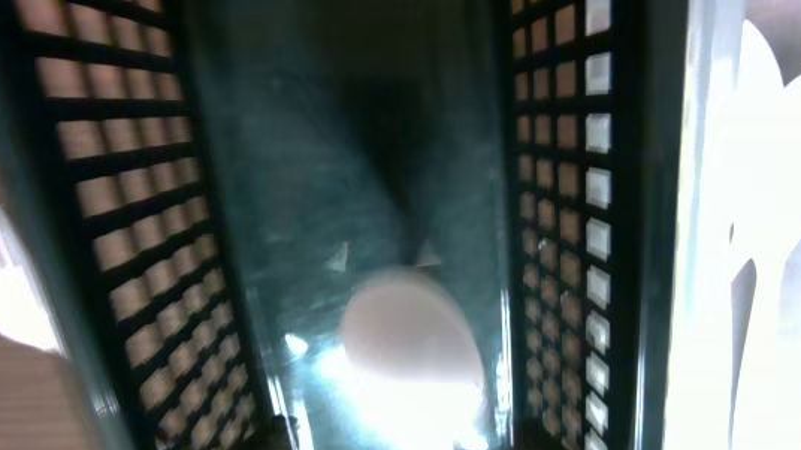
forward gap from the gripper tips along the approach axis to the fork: 3.4 inches
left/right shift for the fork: 5.8 inches left
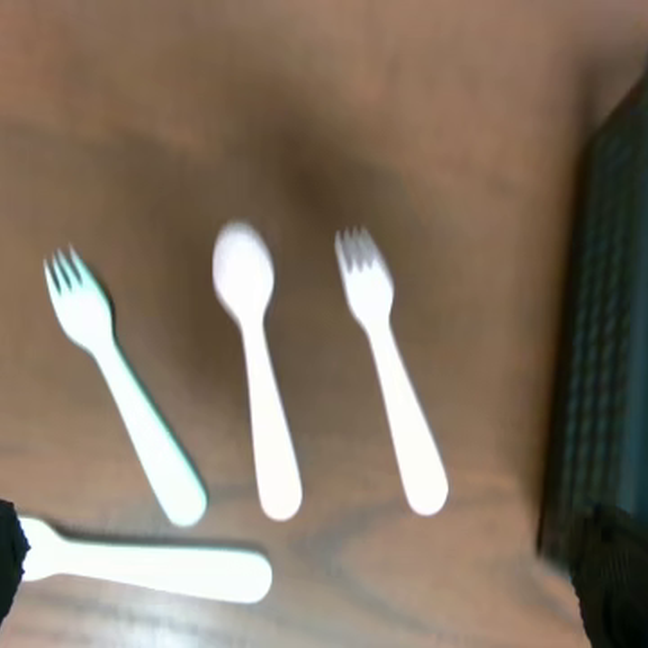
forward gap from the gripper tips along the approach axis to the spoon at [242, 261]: 9.3 inches
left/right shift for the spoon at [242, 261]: 1.0 inches left
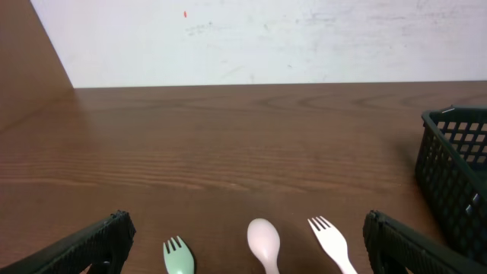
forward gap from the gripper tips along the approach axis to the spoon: 4.7 inches
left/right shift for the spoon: 0.8 inches right
